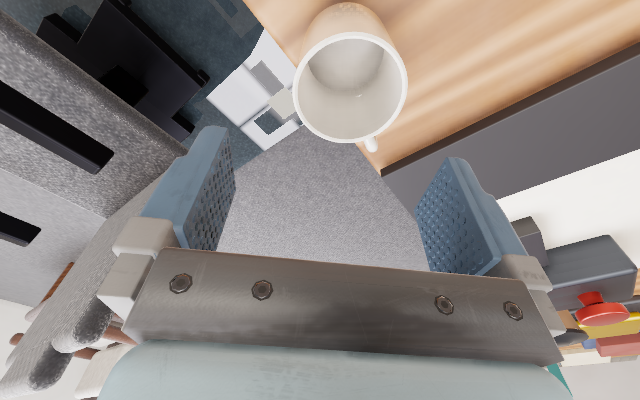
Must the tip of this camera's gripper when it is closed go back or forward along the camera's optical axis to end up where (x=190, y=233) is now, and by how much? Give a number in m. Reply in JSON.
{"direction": "back", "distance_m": 0.047}

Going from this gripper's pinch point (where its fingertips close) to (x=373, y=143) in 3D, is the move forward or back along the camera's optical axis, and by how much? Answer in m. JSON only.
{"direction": "forward", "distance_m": 0.131}

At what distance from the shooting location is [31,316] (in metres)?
1.828

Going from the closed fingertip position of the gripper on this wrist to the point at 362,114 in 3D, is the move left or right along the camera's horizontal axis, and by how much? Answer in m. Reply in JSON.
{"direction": "right", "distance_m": 0.035}

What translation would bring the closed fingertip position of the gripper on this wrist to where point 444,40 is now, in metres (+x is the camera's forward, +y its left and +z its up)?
(0.138, -0.117, 0.146)

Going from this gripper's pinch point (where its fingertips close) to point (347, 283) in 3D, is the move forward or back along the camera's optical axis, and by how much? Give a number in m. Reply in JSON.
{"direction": "back", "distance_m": 0.065}

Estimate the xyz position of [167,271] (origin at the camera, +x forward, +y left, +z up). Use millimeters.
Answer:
(61, 34, -16)

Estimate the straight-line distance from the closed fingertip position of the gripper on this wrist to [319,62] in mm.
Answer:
200

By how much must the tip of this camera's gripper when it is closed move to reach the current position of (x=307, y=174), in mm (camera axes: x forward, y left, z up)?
(1297, 72, 122)

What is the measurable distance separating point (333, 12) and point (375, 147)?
0.121 metres

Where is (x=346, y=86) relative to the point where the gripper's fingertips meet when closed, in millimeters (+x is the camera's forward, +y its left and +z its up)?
(169, -23, 113)

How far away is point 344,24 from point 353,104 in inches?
3.65

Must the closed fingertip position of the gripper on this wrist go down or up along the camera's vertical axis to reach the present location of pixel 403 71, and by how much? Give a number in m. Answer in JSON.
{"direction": "up", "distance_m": 0.082}

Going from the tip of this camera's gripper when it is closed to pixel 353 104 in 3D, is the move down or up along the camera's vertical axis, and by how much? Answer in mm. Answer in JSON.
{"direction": "up", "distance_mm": 87}

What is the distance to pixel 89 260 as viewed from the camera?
73.2 centimetres

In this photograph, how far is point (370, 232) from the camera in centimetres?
179.5

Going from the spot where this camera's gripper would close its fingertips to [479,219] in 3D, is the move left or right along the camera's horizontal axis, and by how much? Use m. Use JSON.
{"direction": "right", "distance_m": 0.050}

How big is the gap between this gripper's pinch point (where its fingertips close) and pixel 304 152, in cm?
121.4

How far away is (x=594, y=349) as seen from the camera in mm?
991

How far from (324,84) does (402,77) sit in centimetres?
11.7
